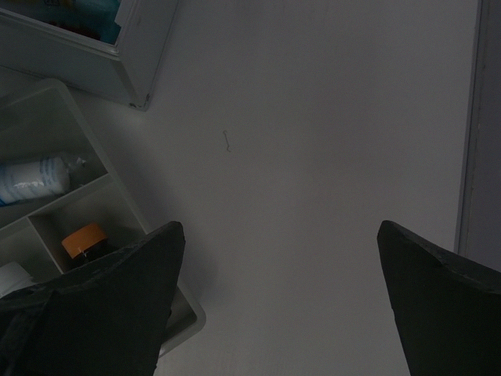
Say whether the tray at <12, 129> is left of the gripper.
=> Yep.
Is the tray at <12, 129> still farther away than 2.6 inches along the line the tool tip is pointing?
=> Yep.
